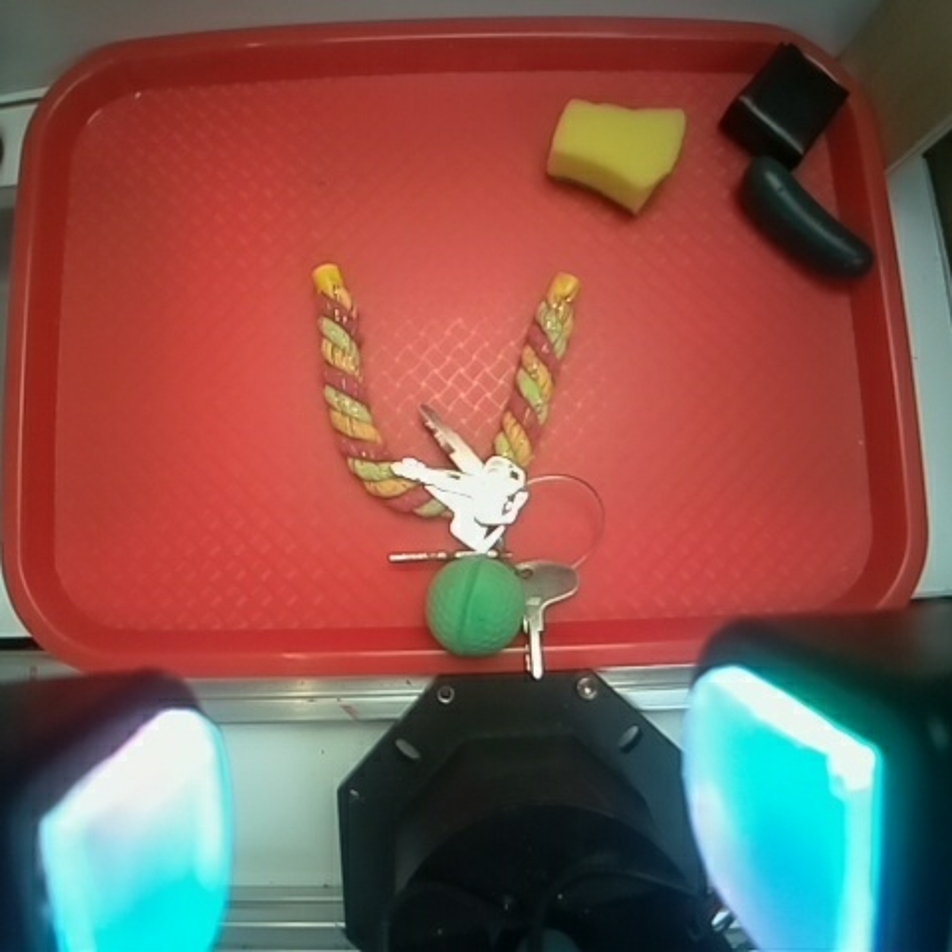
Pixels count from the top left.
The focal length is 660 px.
Q: Give your best guess for how wide the green dimpled ball at (475, 605) is. (Unit: cm) No need to be exact.
A: A gripper closing on the green dimpled ball at (475, 605) needs an opening of about 4 centimetres.
Q: How far are the red tray at (155, 238) and the green dimpled ball at (475, 605) from each other? (Unit: cm) No need to be exact.
A: The estimated distance from the green dimpled ball at (475, 605) to the red tray at (155, 238) is 22 centimetres.
Q: How far away does the silver keys at (476, 496) sit from the point where this was shot? (Unit: cm) No need to be exact.
A: The range from the camera to the silver keys at (476, 496) is 28 centimetres.
